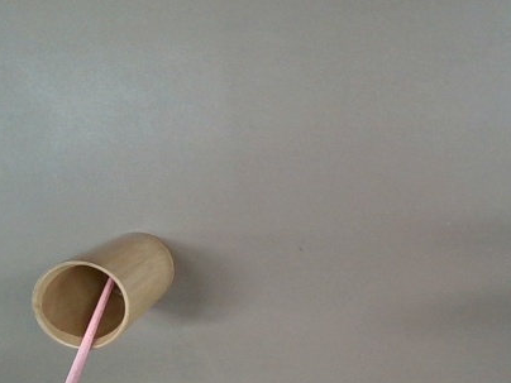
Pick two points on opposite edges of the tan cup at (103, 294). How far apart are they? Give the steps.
True size ≈ 13.9 cm
Opposite edges: (40, 323), (172, 263)
Apparent size = √((172 - 40)² + (323 - 263)²) = 145 px
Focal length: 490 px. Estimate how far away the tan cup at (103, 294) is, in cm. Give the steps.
Depth = focal length · true size / apparent size = 490 · 13.9 / 145 = 47.0 cm
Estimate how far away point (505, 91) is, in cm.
48.4
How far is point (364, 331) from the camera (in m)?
0.55
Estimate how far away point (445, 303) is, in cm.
53.6
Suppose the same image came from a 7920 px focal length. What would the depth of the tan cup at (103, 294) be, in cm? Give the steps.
Depth = focal length · true size / apparent size = 7920 · 13.9 / 145 = 759.2 cm
